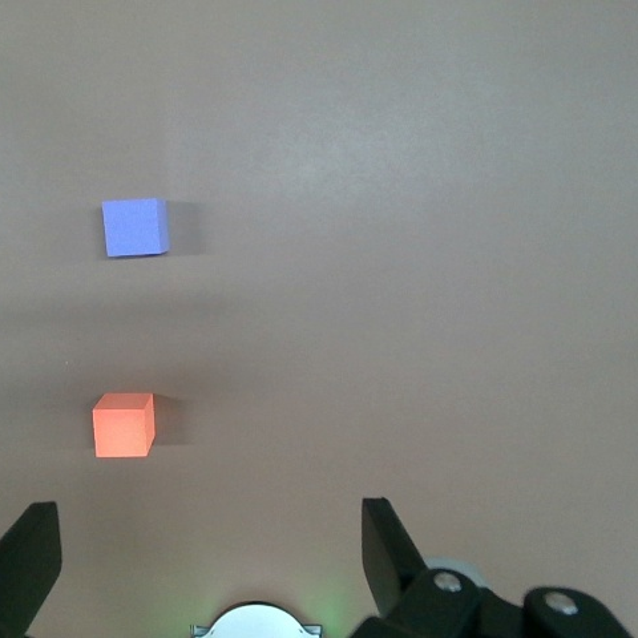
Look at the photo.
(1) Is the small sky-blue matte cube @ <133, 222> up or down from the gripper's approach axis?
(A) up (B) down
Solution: (A)
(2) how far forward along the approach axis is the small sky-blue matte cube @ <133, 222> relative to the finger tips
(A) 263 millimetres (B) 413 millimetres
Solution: (B)
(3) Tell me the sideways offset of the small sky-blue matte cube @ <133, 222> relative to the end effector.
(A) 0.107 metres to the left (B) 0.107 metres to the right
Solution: (A)
